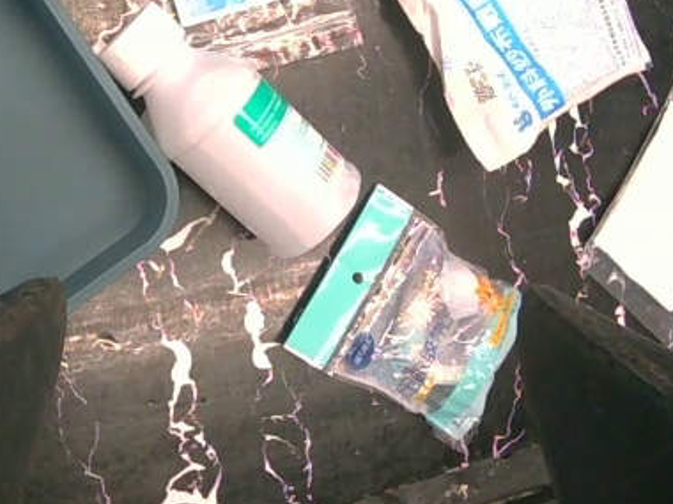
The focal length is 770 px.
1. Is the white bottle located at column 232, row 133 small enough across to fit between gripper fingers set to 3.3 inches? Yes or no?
yes
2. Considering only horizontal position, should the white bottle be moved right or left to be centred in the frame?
right
